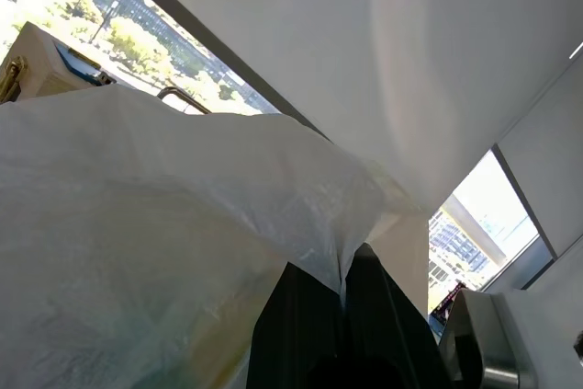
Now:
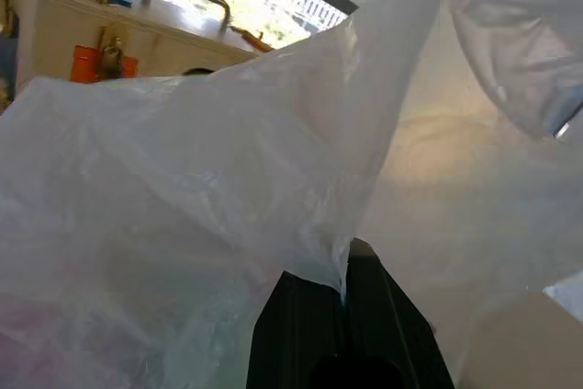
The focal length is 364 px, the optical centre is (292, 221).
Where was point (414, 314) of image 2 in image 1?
on the gripper
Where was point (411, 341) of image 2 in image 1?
on the gripper
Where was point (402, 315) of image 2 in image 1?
on the gripper
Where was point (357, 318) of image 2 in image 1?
on the gripper
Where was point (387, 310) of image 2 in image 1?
on the gripper
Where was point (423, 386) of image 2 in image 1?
on the gripper
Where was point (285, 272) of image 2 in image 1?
on the gripper
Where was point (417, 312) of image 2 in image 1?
on the gripper
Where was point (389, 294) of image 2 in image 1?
on the gripper
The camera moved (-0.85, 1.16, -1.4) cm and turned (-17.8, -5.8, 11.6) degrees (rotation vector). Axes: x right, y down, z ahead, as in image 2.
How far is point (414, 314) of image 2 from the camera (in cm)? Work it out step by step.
In image 1: it moves with the camera, so can't triangulate
Depth by eye: about 6.8 cm
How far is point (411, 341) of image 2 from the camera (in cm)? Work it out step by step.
In image 1: it moves with the camera, so can't triangulate
Depth by eye: about 6.3 cm
